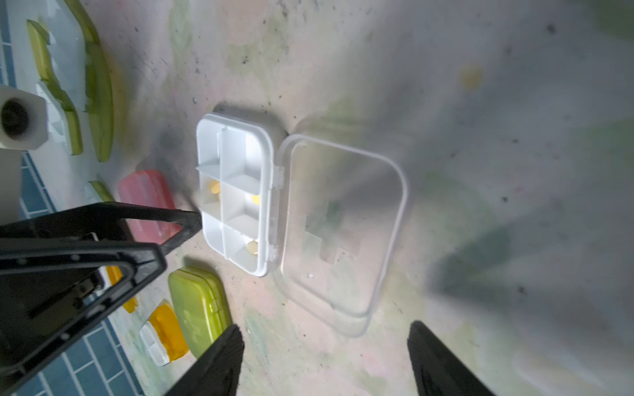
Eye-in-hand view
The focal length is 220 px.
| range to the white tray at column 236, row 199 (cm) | 15.6 |
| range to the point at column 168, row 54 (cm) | 17.3 |
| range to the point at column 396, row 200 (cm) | 10.6 |
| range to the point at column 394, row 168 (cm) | 10.3 |
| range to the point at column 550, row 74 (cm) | 7.0 |
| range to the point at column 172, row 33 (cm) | 16.4 |
